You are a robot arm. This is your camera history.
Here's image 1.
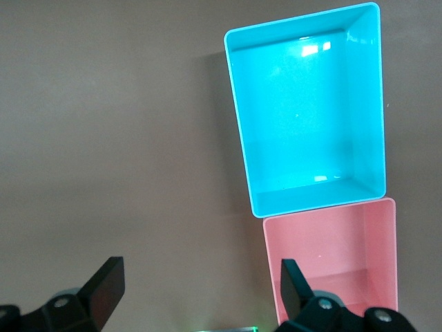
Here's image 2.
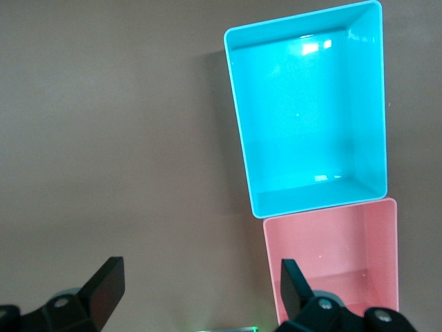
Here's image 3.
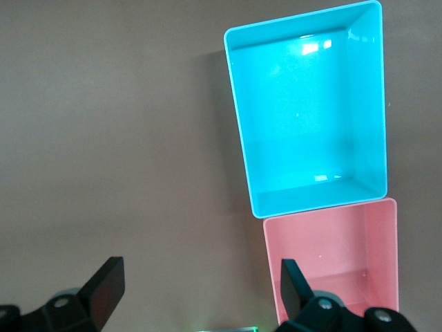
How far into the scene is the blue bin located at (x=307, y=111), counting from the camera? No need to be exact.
Approximately 21 in
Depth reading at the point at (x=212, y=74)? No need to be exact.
Approximately 20 in
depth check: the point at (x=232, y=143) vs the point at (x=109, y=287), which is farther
The point at (x=232, y=143)
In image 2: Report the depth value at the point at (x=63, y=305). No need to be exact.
Approximately 4 in
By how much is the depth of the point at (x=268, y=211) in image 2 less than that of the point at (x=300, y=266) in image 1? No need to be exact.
5 in
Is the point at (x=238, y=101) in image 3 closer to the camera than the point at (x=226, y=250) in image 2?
Yes
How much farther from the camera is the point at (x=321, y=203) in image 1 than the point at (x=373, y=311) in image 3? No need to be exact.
15 in
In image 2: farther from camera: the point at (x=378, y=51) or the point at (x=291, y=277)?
The point at (x=378, y=51)
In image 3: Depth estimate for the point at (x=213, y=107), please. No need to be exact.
Approximately 21 in
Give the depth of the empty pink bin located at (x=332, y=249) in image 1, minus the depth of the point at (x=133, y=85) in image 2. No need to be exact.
3 in
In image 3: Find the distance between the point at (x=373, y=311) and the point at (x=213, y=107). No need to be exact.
Approximately 19 in
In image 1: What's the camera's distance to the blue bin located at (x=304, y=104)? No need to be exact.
Approximately 21 in
